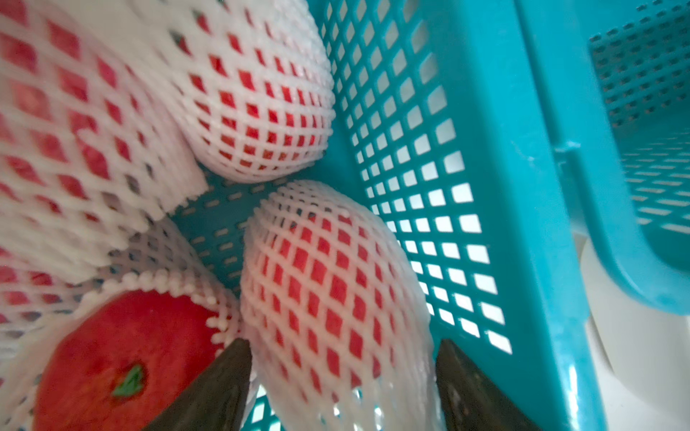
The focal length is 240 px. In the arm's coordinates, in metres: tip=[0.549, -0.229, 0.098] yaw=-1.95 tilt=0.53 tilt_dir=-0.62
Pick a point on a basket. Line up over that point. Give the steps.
Basket: at (439, 153)
Where the gripper would land: (344, 350)
Gap right in the image ≈ 0.036 m
Gap up in the image ≈ 0.071 m
Image right, in the arm's axes = (cos(yaw), sin(yaw)) = (cos(-1.95), sin(-1.95)) = (-0.370, -0.929)
Image up, in the arm's axes = (-sin(yaw), cos(yaw)) = (0.929, -0.370)
Move = gap right * image right + gap up * image up = 0.036 * (-0.370, -0.929) + 0.071 * (0.929, -0.370) = (0.053, -0.060) m
Goal = tip + move = (0.549, -0.229) + (0.053, -0.060) = (0.602, -0.289) m
Distance to move = sqrt(0.053^2 + (-0.060)^2) = 0.080 m
Lined up before moving (within 0.02 m)? 0.080 >= 0.02, so no
